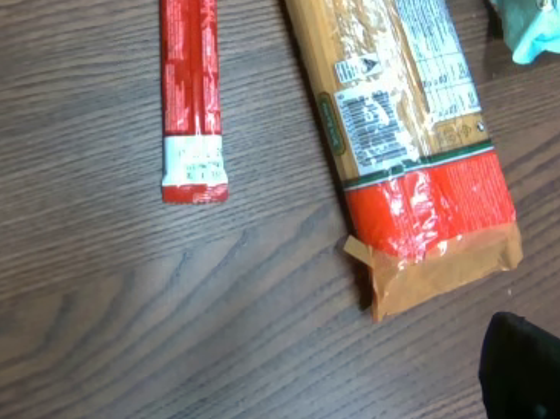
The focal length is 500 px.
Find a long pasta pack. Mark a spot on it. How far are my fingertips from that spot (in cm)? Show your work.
Where the fingertips would meet: pixel (207, 339), depth ≈ 9.5 cm
Long pasta pack: pixel (430, 205), depth ≈ 24.5 cm
Ahead = object depth - fingertip depth = 24.5 - 9.5 = 15.0 cm
Right of the fingertips ≈ 10.9 cm
Down from the fingertips ≈ -1.3 cm
Straight-line distance = sqrt(ahead^2 + right^2 + down^2) = sqrt(15.0^2 + 10.9^2 + (-1.3)^2) = 18.6 cm
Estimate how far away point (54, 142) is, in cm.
25.1
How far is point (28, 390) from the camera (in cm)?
23.6
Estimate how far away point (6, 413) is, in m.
0.234
